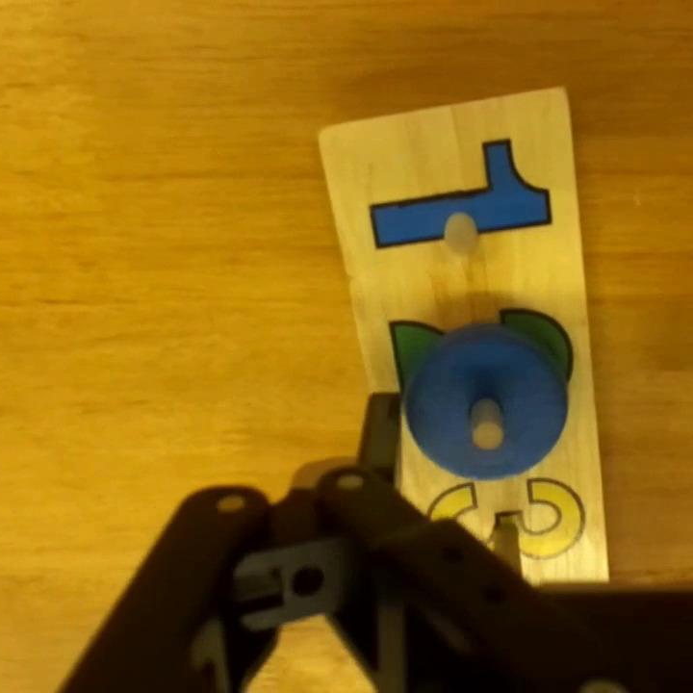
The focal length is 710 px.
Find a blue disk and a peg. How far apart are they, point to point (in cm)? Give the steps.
Blue disk: at (449, 409), depth ≈ 16.2 cm
Peg: at (487, 425), depth ≈ 15.6 cm
Offset in the image plane ≈ 0.9 cm
Depth offset = 16.2 - 15.6 = 0.6 cm
Straight-line distance = √(offset in the image plane² + depth offset²) = √(0.9² + 0.6²) = 1.1 cm
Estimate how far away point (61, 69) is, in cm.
15.8
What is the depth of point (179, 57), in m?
0.156
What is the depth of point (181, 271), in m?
0.174
